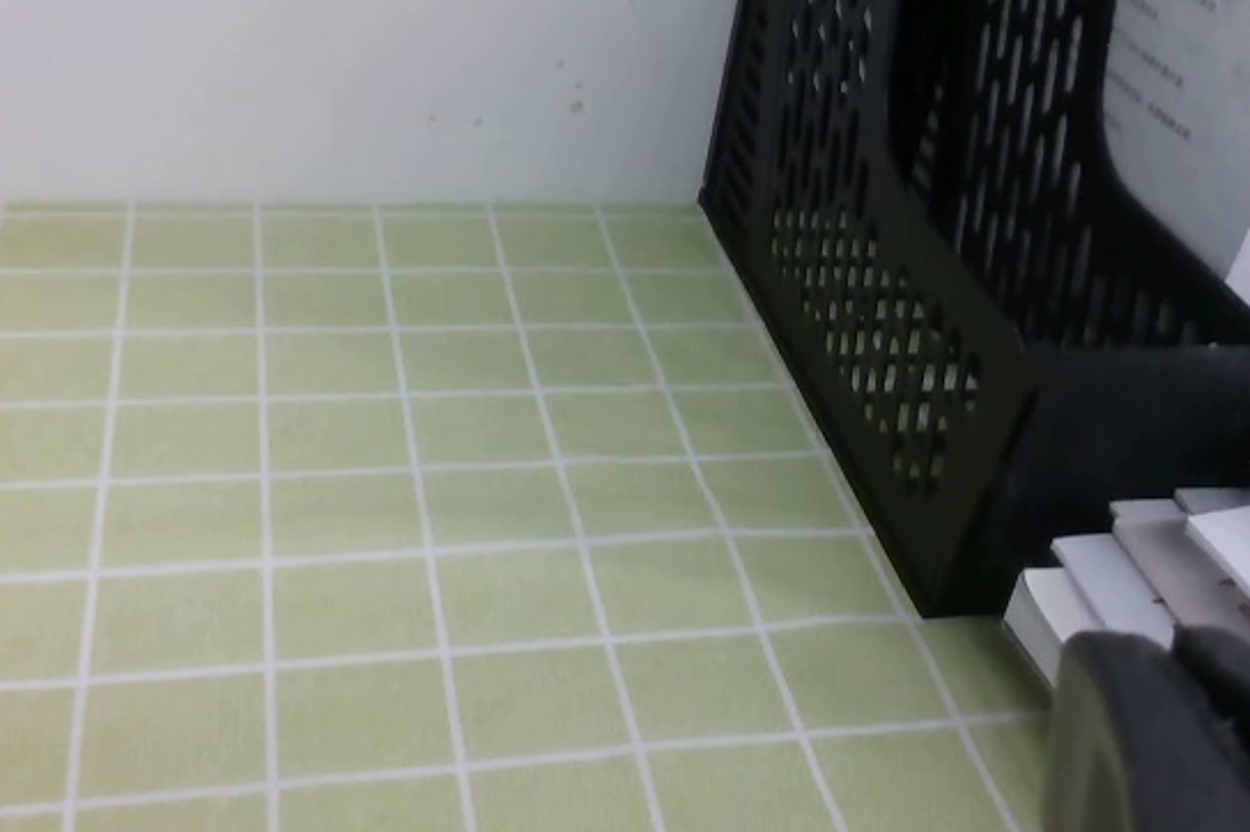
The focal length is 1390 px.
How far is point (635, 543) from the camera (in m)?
0.45
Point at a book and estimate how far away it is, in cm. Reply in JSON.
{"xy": [1048, 610], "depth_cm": 39.1}
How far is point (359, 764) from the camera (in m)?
0.36
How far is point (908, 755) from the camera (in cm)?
39.5
